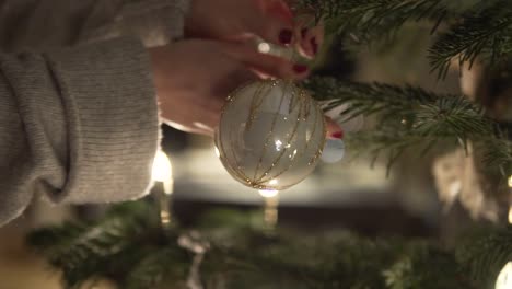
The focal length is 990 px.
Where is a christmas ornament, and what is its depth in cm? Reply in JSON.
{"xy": [270, 135], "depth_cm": 69.9}
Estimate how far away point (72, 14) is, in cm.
95.5
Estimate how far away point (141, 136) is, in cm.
77.8
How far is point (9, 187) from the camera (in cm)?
74.9
